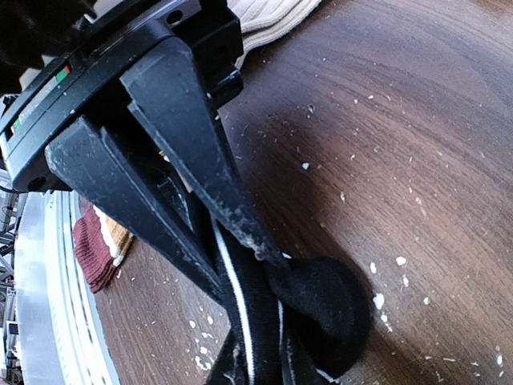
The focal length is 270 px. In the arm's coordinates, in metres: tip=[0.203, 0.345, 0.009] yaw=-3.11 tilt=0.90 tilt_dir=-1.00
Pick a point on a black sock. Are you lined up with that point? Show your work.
Black sock: at (329, 309)
Going straight down, the gripper lands at: (276, 332)
Offset right in the image ≈ 0.026 m
Offset up in the image ≈ 0.011 m
Image right, in the arm's axes = (cos(yaw), sin(yaw)) = (cos(-3.11), sin(-3.11)) = (-1.000, -0.032)
Image up, in the arm's axes = (-sin(yaw), cos(yaw)) = (0.032, -1.000)
Move = offset right × image right + offset up × image up = 0.026 × (-1.000, -0.032) + 0.011 × (0.032, -1.000) = (-0.026, -0.012) m
Goal = tip + move = (0.203, 0.345) + (-0.026, -0.012) = (0.177, 0.333) m
Distance to move = √((-0.026)² + (-0.012)²) = 0.029 m
Lined up (within 0.02 m)? 0.029 ≥ 0.02, so no
